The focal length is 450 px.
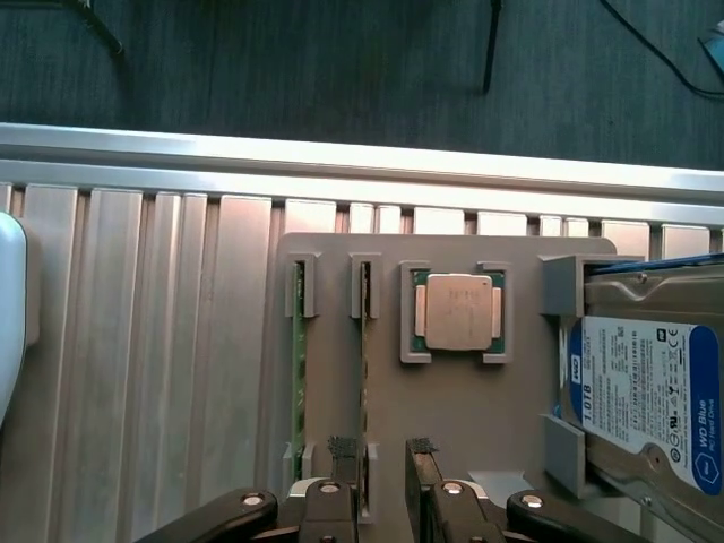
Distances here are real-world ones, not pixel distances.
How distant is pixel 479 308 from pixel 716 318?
11.6 cm

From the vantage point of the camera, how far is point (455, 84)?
1.164 meters

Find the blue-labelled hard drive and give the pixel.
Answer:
[639, 385]

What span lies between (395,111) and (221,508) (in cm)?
116.4

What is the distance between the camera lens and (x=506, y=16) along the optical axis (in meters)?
1.187

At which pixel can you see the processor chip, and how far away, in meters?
[457, 311], 0.253 meters

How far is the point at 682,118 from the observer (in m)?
1.196

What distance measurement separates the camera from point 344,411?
10.31 inches

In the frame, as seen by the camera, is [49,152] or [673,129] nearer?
[49,152]

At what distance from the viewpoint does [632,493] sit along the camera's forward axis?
19.4 centimetres

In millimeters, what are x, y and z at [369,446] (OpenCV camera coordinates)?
(5, 96, 251)

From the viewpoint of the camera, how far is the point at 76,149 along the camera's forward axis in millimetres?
273

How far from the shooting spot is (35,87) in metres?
1.107

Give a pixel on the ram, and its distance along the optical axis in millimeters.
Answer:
(365, 352), 247 millimeters

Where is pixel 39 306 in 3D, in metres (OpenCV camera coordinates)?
(-0.181, 0.016, 0.248)

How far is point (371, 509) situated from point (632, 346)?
156 millimetres

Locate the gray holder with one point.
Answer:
(453,417)

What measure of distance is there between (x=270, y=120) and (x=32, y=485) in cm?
101.2

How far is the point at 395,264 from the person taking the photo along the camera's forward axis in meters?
0.268

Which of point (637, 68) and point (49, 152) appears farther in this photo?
point (637, 68)

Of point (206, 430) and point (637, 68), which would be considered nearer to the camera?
point (206, 430)
